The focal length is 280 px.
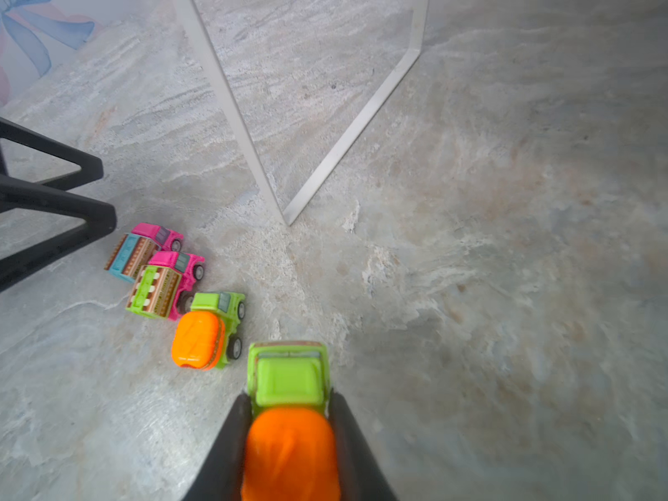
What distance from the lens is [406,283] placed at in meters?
0.19

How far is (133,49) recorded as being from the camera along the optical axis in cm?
35.0

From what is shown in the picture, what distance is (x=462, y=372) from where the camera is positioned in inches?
6.52

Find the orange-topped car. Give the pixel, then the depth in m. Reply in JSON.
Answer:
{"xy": [290, 451], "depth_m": 0.073}

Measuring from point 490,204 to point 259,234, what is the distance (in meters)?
0.16

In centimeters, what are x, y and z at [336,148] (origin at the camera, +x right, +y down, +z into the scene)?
(0.0, -8.0, 23.8)

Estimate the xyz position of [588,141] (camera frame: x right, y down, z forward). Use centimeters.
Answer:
(16.8, -6.9, 22.1)

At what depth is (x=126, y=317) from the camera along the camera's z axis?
0.624 ft

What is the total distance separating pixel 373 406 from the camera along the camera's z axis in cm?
16.0

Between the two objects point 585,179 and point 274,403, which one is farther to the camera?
point 585,179

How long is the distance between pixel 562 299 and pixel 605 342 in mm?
25

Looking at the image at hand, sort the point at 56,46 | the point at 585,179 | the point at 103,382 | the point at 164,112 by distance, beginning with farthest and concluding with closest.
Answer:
the point at 56,46
the point at 164,112
the point at 585,179
the point at 103,382

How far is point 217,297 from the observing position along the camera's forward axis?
16.2 cm

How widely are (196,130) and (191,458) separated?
0.26 m

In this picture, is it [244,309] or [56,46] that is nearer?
[244,309]

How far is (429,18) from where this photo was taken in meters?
0.30

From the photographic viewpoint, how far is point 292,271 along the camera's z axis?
0.20 metres

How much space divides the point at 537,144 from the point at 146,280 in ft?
0.92
